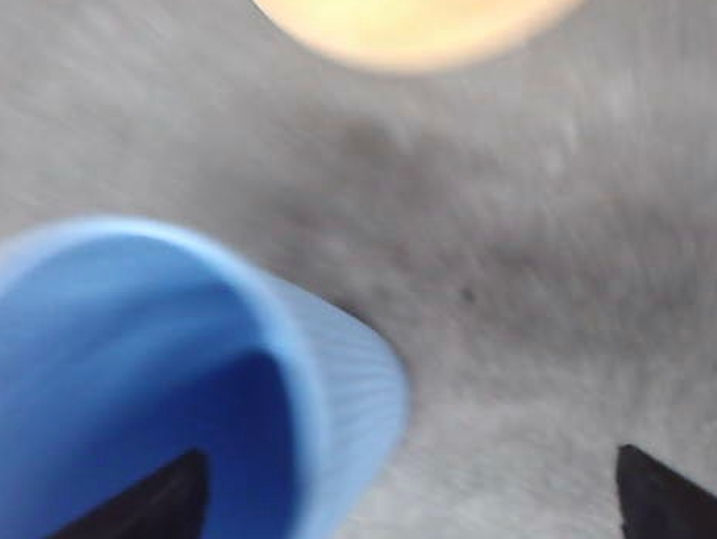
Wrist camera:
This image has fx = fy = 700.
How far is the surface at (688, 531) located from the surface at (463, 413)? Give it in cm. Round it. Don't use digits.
Twelve centimetres
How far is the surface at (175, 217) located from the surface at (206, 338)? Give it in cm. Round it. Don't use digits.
Seven centimetres
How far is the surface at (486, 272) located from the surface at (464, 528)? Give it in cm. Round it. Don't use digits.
Eight centimetres
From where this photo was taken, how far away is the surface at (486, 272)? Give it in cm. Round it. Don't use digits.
Twenty-two centimetres
